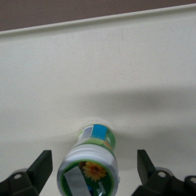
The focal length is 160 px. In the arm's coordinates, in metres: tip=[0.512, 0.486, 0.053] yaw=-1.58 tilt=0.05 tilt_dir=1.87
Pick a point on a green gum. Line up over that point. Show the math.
Green gum: pixel (90, 163)
Where the gripper would land: (95, 152)
Gap right in the picture: about 0.000 m
Gap up in the picture: about 0.006 m (measured parallel to the ground, though from here the point appears below the landing spot)
Picture right, in the arm's axes = (cos(yaw), sin(yaw)) = (cos(-1.58), sin(-1.58)) = (-0.009, -1.000)
Picture up, in the arm's axes = (-sin(yaw), cos(yaw)) = (1.000, -0.009)
Move = gap right * picture right + gap up * picture up = 0.000 * (-0.009, -1.000) + 0.006 * (1.000, -0.009) = (0.006, 0.000) m
New position = tip + move = (0.512, 0.486) + (0.006, 0.000) = (0.518, 0.486) m
Distance to move = sqrt(0.006^2 + 0.000^2) = 0.006 m
Lined up before moving (within 0.02 m)? 0.006 < 0.02, so yes
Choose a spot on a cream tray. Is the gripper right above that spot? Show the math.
Cream tray: pixel (156, 61)
Where the gripper would land: (95, 152)
Gap right in the picture: about 0.071 m
Gap up in the picture: about 0.091 m
Picture right, in the arm's axes = (cos(yaw), sin(yaw)) = (cos(-1.58), sin(-1.58)) = (-0.009, -1.000)
Picture up, in the arm's axes = (-sin(yaw), cos(yaw)) = (1.000, -0.009)
Move = gap right * picture right + gap up * picture up = 0.071 * (-0.009, -1.000) + 0.091 * (1.000, -0.009) = (0.090, -0.072) m
New position = tip + move = (0.512, 0.486) + (0.090, -0.072) = (0.602, 0.414) m
Distance to move = sqrt(0.090^2 + (-0.072)^2) = 0.115 m
Lined up (within 0.02 m)? 0.115 >= 0.02, so no
